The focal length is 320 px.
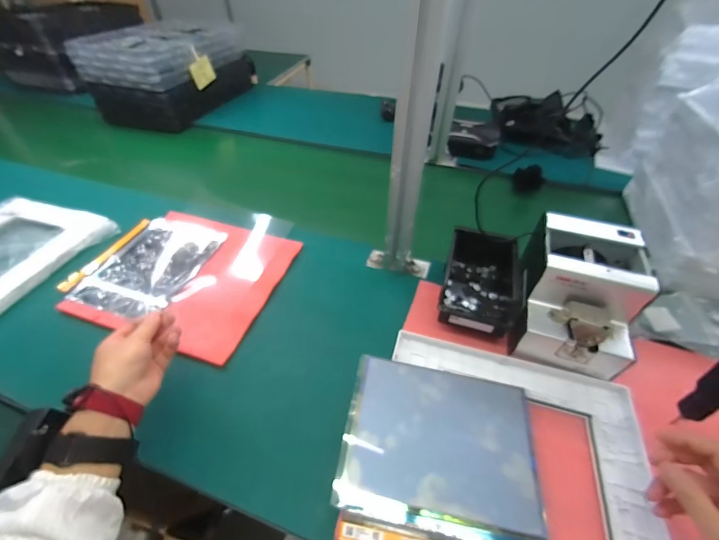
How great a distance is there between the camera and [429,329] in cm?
48.7

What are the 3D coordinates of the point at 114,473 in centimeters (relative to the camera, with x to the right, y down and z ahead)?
(-23.2, 19.2, 30.5)

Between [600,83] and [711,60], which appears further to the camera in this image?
[600,83]

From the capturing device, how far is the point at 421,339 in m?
0.474

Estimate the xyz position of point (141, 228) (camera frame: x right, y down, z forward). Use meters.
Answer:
(-0.435, -0.082, 0.643)

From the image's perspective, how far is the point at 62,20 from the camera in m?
1.115

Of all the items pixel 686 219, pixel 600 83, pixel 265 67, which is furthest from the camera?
pixel 265 67

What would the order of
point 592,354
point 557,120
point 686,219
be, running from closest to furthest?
point 592,354 < point 686,219 < point 557,120

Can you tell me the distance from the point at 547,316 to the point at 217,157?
1.166 metres

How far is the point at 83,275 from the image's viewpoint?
1.849 ft

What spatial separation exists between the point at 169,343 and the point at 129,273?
0.860 ft

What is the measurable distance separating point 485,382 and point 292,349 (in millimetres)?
278

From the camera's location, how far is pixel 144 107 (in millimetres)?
957

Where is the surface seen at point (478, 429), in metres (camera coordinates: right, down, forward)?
(0.141, 0.190, 0.384)

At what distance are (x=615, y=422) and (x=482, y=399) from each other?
6.26 inches

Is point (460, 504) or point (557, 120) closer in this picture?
point (460, 504)

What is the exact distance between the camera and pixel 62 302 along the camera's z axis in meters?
0.512

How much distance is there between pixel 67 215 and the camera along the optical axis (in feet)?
2.107

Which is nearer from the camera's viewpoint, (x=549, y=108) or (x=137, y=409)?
(x=137, y=409)

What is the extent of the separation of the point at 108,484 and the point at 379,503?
10.04 inches

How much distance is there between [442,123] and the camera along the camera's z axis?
790 millimetres

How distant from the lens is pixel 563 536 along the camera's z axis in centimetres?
33.1

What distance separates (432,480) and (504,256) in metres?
0.384
